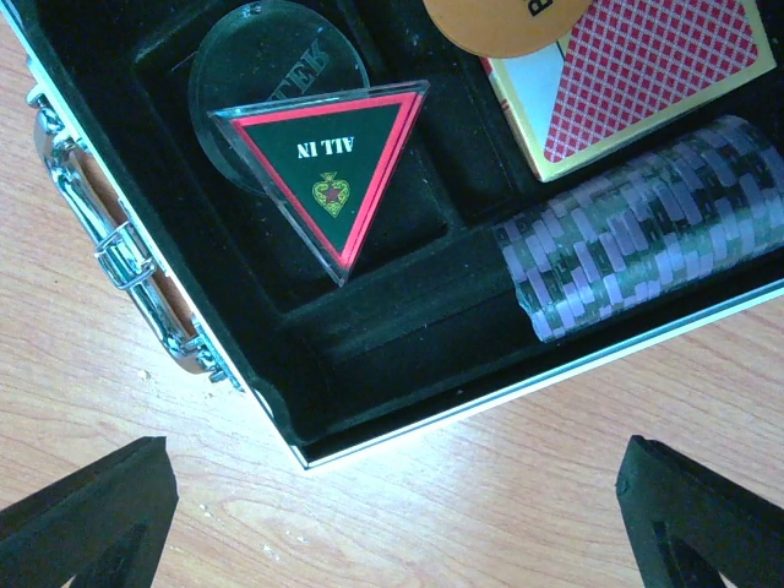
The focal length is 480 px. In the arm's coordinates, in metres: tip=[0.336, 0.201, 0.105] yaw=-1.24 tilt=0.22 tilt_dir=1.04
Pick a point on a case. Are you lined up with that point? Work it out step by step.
Case: pixel (425, 342)
Where the gripper would land: (434, 320)
Gap right in the image ≈ -0.003 m
Gap up in the image ≈ -0.008 m
Image right, in the arm's axes = (cos(yaw), sin(yaw)) = (cos(-1.24), sin(-1.24)) = (0.325, -0.946)
Image up, in the arm's axes = (-sin(yaw), cos(yaw)) = (0.946, 0.325)
Move = gap right × image right + gap up × image up = -0.003 × (0.325, -0.946) + (-0.008) × (0.946, 0.325) = (-0.009, 0.000) m
Goal = tip + move = (0.336, 0.201) + (-0.009, 0.000) = (0.327, 0.201) m
Length of the move = √((-0.009)² + 0.000²) = 0.009 m
Lined up (within 0.02 m)? 0.009 < 0.02, so yes
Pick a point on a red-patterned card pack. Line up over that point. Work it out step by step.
Red-patterned card pack: pixel (638, 64)
Where the gripper would land: (434, 320)
Gap right in the image ≈ 0.054 m
Gap up in the image ≈ 0.083 m
Image right, in the arm's axes = (cos(yaw), sin(yaw)) = (cos(-1.24), sin(-1.24)) = (0.325, -0.946)
Image up, in the arm's axes = (-sin(yaw), cos(yaw)) = (0.946, 0.325)
Move = gap right × image right + gap up × image up = 0.054 × (0.325, -0.946) + 0.083 × (0.946, 0.325) = (0.096, -0.024) m
Goal = tip + move = (0.336, 0.201) + (0.096, -0.024) = (0.432, 0.177) m
Length of the move = √(0.096² + (-0.024)²) = 0.099 m
Lined up before moving (within 0.02 m)? 0.099 ≥ 0.02, so no
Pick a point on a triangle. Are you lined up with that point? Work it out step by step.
Triangle: pixel (327, 153)
Where the gripper would land: (434, 320)
Gap right in the image ≈ -0.035 m
Gap up in the image ≈ 0.059 m
Image right, in the arm's axes = (cos(yaw), sin(yaw)) = (cos(-1.24), sin(-1.24)) = (0.325, -0.946)
Image up, in the arm's axes = (-sin(yaw), cos(yaw)) = (0.946, 0.325)
Move = gap right × image right + gap up × image up = -0.035 × (0.325, -0.946) + 0.059 × (0.946, 0.325) = (0.044, 0.052) m
Goal = tip + move = (0.336, 0.201) + (0.044, 0.052) = (0.380, 0.253) m
Length of the move = √(0.044² + 0.052²) = 0.068 m
Lined up (within 0.02 m)? 0.068 ≥ 0.02, so no
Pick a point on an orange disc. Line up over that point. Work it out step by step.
Orange disc: pixel (485, 27)
Where the gripper would land: (434, 320)
Gap right in the image ≈ 0.013 m
Gap up in the image ≈ 0.092 m
Image right, in the arm's axes = (cos(yaw), sin(yaw)) = (cos(-1.24), sin(-1.24)) = (0.325, -0.946)
Image up, in the arm's axes = (-sin(yaw), cos(yaw)) = (0.946, 0.325)
Move = gap right × image right + gap up × image up = 0.013 × (0.325, -0.946) + 0.092 × (0.946, 0.325) = (0.091, 0.018) m
Goal = tip + move = (0.336, 0.201) + (0.091, 0.018) = (0.427, 0.219) m
Length of the move = √(0.091² + 0.018²) = 0.093 m
Lined up before moving (within 0.02 m)? 0.093 ≥ 0.02, so no
